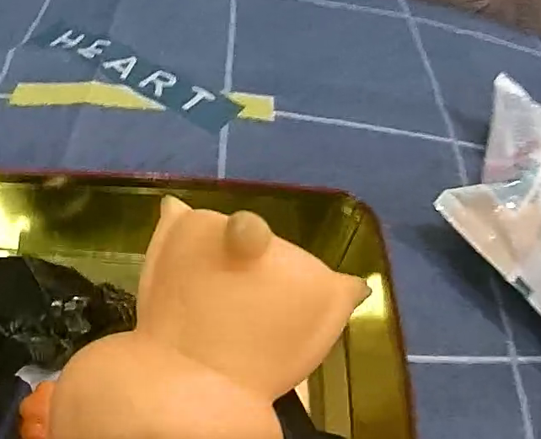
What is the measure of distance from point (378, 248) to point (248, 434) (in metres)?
0.081

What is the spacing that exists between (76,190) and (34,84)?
129 mm

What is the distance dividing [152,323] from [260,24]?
25.3 cm

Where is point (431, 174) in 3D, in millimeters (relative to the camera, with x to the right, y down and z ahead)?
(81, -22, 249)

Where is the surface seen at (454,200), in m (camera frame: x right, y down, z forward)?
(0.075, -0.008, 0.199)

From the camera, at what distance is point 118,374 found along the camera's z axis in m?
0.085

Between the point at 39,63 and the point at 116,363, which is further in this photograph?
the point at 39,63

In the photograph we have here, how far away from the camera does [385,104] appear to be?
0.276 m

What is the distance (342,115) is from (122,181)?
14.6 cm

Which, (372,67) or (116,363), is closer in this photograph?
(116,363)

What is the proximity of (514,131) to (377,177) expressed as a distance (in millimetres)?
83

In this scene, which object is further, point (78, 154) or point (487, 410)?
point (78, 154)

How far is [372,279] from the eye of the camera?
0.151 meters

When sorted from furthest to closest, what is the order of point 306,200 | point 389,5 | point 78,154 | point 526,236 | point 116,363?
point 389,5 > point 78,154 > point 526,236 > point 306,200 > point 116,363

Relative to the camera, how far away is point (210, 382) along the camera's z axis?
86 mm

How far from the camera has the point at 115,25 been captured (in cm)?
28.4

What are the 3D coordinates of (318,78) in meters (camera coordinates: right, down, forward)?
(0.028, -0.077, 0.279)

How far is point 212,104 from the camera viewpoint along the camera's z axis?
0.827ft

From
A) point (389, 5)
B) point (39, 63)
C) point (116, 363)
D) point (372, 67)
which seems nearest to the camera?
point (116, 363)

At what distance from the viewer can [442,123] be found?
0.276 metres

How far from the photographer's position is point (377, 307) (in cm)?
14.6

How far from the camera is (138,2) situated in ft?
0.989

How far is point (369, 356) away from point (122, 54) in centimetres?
20.9
